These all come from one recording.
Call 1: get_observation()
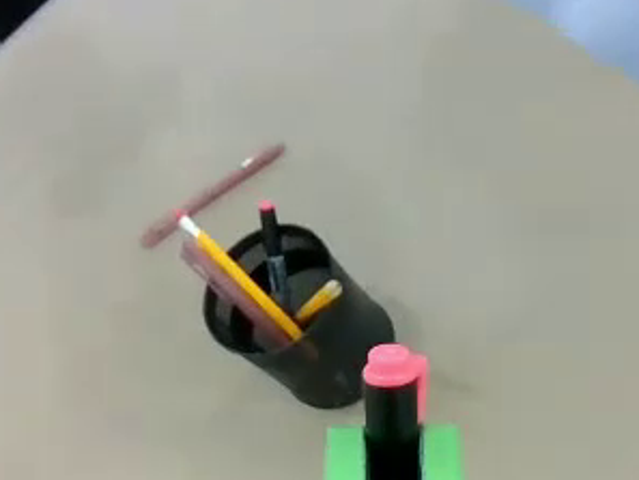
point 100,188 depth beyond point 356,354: 9.6 inches.
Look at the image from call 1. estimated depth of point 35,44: 35.3 inches.
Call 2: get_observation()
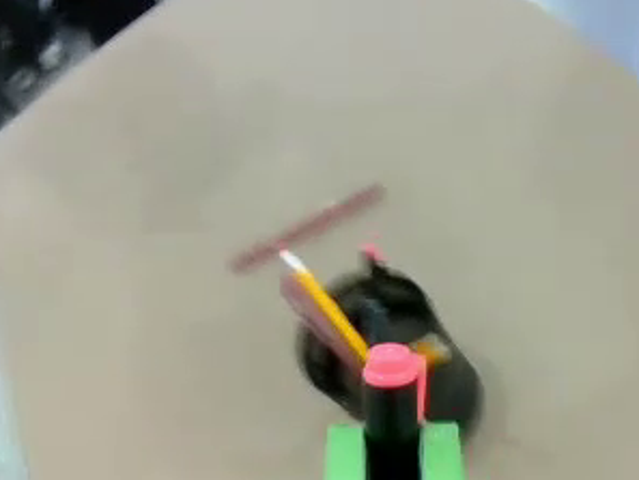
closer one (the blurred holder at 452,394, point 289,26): The blurred holder at 452,394.
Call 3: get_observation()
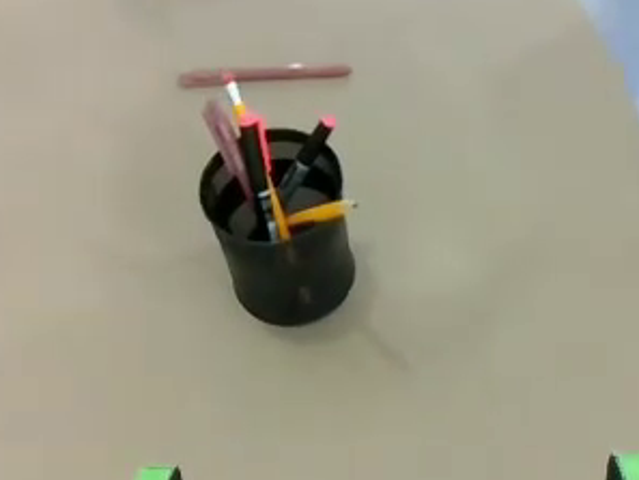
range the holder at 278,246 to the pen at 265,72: 9.7 inches.
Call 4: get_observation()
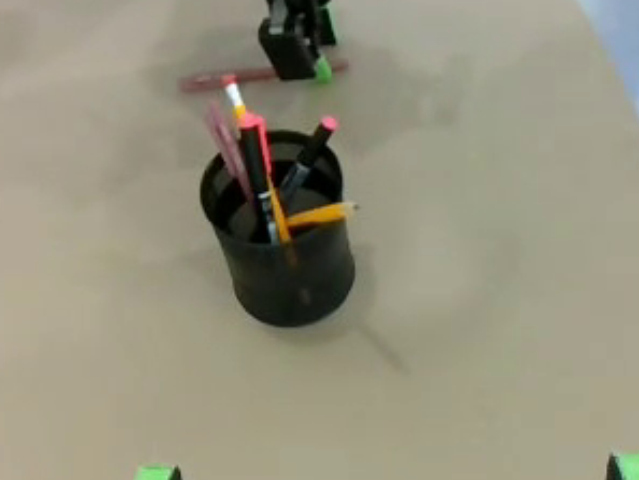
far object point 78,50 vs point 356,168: Point 78,50.
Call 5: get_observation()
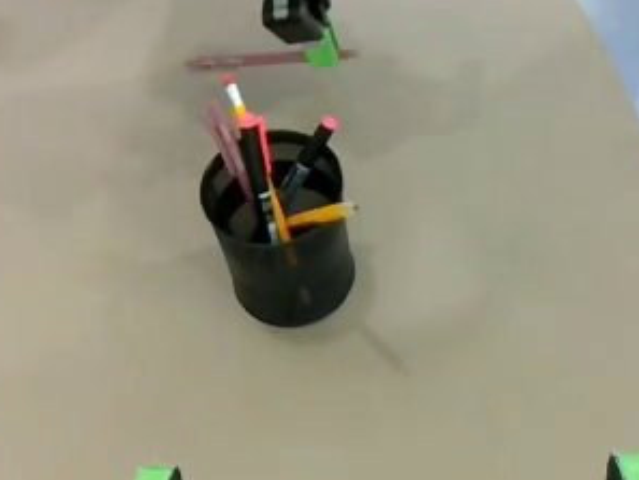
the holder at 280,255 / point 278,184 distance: 2.6 inches.
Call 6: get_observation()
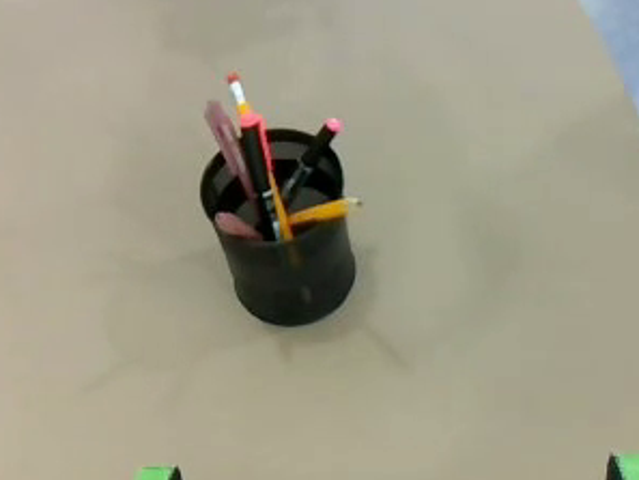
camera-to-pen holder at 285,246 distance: 16.9 inches.
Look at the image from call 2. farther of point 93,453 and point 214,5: Point 214,5.
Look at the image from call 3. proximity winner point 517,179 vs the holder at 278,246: The holder at 278,246.
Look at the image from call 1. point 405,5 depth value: 25.8 inches.
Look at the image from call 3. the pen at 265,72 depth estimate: 24.9 inches.
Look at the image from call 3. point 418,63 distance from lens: 24.5 inches.
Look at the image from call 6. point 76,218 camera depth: 22.5 inches.
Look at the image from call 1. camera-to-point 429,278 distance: 20.2 inches.
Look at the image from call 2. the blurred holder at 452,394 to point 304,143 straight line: 12.4 inches.
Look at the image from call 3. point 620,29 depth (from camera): 77.7 inches.
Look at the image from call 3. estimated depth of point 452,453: 17.5 inches.
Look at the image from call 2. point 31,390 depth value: 26.6 inches.
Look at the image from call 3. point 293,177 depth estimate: 18.5 inches.
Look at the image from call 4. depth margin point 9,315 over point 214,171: 2.8 inches.
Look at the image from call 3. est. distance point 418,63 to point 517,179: 5.5 inches.
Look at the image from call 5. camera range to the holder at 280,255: 17.2 inches.
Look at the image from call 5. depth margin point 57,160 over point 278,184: 4.7 inches.
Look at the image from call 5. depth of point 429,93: 23.9 inches.
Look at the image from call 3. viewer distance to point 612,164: 21.5 inches.
